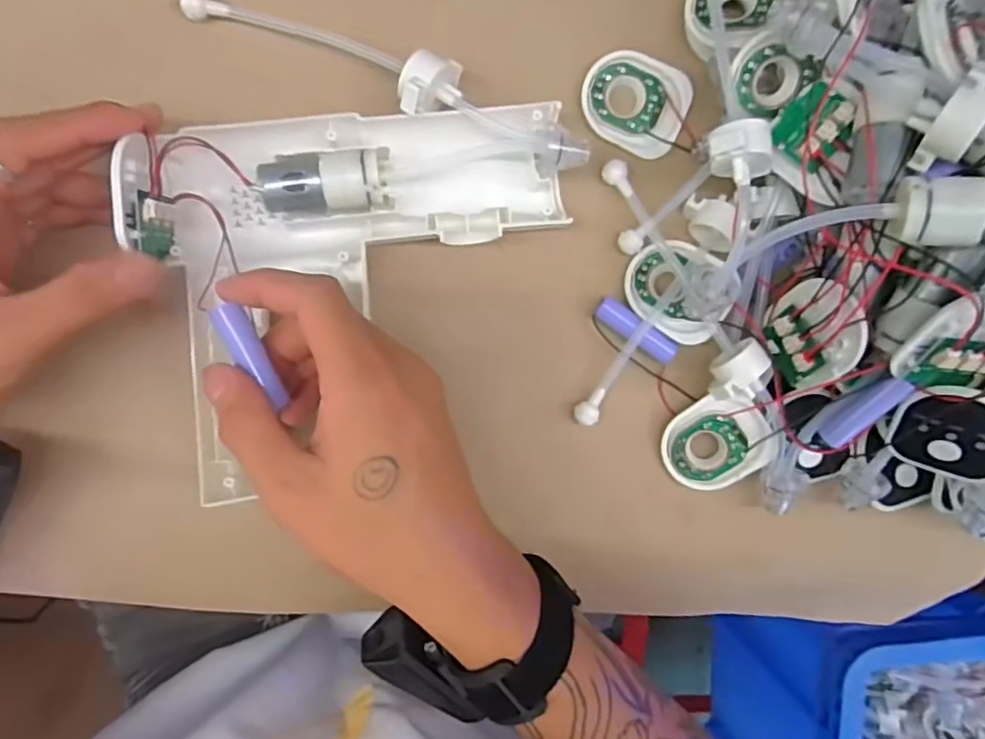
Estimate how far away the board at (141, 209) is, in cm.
30.0
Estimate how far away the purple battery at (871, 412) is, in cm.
31.7
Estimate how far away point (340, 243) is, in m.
0.31
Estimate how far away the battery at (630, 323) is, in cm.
35.1
